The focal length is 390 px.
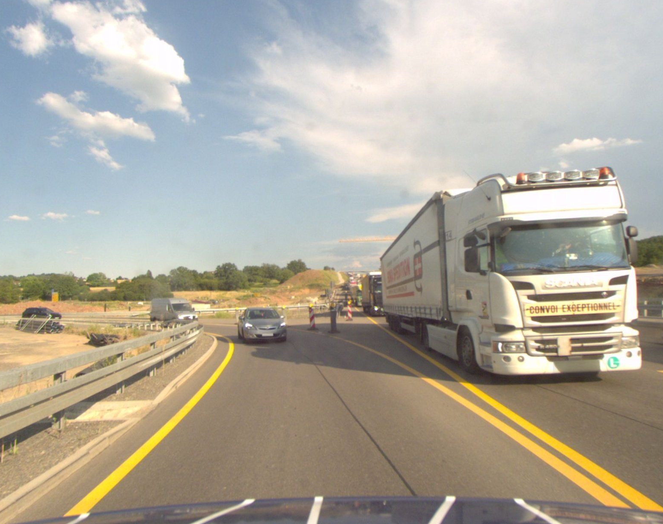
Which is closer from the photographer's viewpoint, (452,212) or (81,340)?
(452,212)

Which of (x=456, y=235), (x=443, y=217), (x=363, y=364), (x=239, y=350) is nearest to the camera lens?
(x=456, y=235)

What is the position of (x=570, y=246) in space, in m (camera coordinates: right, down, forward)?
(4.79, -0.27, 8.04)

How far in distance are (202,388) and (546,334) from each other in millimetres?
6451

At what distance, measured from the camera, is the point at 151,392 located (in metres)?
7.07

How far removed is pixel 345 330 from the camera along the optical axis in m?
21.3

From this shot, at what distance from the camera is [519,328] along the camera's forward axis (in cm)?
654

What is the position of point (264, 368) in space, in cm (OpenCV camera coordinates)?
(-172, 275, 974)

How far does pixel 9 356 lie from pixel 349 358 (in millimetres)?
22251

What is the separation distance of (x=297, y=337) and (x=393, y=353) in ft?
23.7

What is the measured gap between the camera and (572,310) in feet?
21.7

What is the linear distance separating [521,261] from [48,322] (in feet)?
134

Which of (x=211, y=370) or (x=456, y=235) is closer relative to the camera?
(x=456, y=235)

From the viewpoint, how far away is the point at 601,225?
6.82m

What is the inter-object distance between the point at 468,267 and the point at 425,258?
3516 mm

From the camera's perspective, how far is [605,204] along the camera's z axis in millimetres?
6916

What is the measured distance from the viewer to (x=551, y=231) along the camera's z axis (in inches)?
265

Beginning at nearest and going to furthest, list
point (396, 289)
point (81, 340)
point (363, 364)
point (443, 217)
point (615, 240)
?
1. point (615, 240)
2. point (443, 217)
3. point (363, 364)
4. point (396, 289)
5. point (81, 340)

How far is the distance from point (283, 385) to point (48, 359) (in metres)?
17.7

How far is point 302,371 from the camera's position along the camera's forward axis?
9151 mm

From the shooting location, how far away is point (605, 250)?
7.01 m

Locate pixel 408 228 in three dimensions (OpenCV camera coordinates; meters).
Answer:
(2.54, -1.05, 13.18)

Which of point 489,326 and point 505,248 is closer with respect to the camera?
point 489,326
